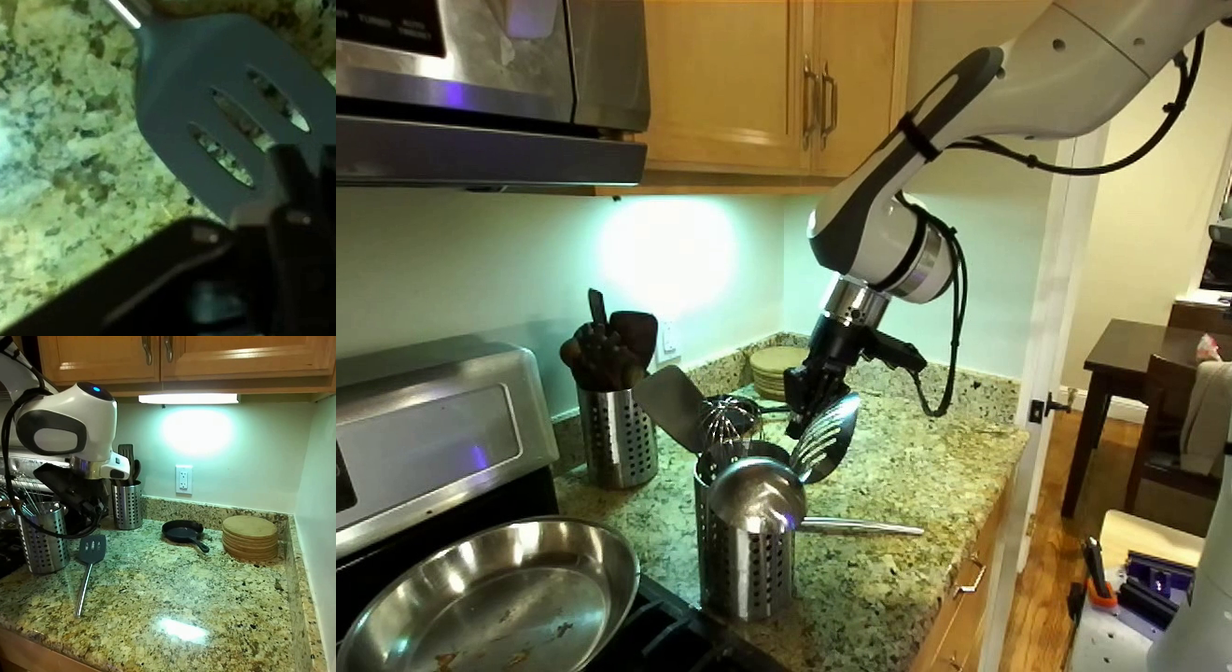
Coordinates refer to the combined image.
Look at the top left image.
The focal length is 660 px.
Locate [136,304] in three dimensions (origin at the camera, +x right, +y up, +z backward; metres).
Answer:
(-0.005, -0.021, -0.103)

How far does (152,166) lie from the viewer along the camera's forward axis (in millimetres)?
338

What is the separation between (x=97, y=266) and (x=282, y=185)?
0.223 meters

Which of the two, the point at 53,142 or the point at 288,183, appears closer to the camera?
the point at 288,183

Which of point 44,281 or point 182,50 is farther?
point 44,281

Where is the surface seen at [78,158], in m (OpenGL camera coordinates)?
(-0.043, 0.005, -0.318)

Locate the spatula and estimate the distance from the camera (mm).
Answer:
(192,69), 296 mm

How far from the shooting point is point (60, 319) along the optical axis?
0.100 meters

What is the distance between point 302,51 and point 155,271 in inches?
9.85

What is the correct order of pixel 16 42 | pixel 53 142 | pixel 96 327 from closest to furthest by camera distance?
pixel 96 327 < pixel 16 42 < pixel 53 142

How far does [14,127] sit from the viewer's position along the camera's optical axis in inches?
11.71

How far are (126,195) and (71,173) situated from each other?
33mm

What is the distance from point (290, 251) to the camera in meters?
0.116

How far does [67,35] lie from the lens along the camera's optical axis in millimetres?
284

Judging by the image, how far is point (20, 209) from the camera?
0.320m

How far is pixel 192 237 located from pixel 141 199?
0.743 feet

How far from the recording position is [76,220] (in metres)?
0.336

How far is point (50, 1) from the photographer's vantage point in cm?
27.3
